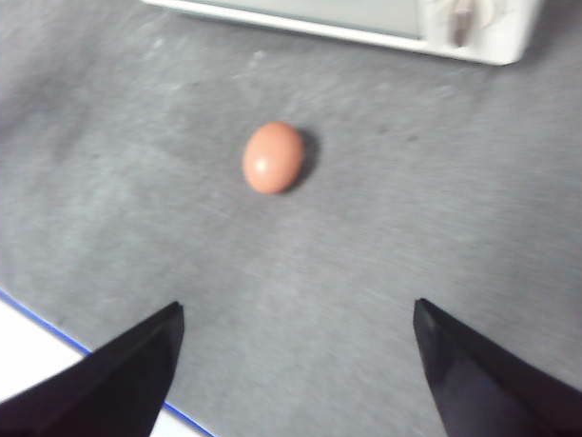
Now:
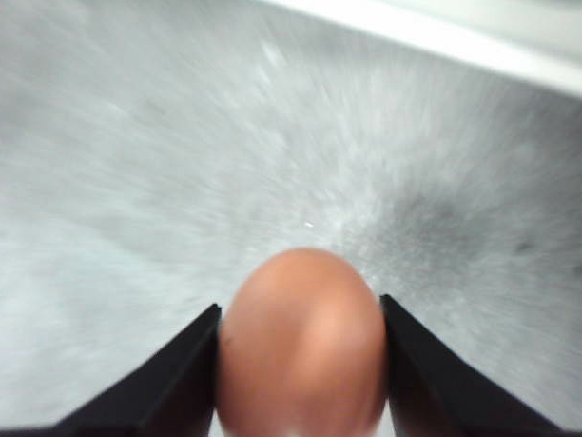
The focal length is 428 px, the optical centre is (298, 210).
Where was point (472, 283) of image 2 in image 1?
[354, 152]
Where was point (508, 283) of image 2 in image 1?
[372, 149]
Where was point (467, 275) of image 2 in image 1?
[352, 148]
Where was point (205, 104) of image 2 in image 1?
[222, 80]
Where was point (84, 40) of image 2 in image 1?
[160, 54]
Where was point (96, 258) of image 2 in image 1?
[154, 161]
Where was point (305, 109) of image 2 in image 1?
[274, 77]
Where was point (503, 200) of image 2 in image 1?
[371, 111]
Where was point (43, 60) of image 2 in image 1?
[136, 66]
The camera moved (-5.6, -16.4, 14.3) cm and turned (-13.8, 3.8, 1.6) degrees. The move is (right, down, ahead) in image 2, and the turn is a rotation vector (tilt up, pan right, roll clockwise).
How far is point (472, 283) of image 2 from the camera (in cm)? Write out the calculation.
Same point in image 1: (354, 152)
Lens distortion: small
Corrected for the turn = (354, 152) rotated by (13.8, -3.8, -1.6) degrees = (325, 41)
Shift in y = 41 - 283 = -242 px
Pixels from centre = 41 - 210 = -169 px
Depth = (focal length * move down - pixels from centre * move ahead) / shift = (428 * (-16.4) - (-169) * 14.3) / (-242) = (-7019.2 - (-2416.7)) / (-242) = -4602.5 / (-242) = 19.0 cm
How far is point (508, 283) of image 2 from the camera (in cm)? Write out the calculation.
Same point in image 1: (372, 149)
Lens distortion: small
Corrected for the turn = (372, 149) rotated by (13.8, -3.8, -1.6) degrees = (344, 37)
Shift in y = 37 - 283 = -246 px
Pixels from centre = 37 - 210 = -173 px
Depth = (focal length * move down - pixels from centre * move ahead) / shift = (428 * (-16.4) - (-173) * 14.3) / (-246) = (-7019.2 - (-2473.9)) / (-246) = -4545.3 / (-246) = 18.5 cm
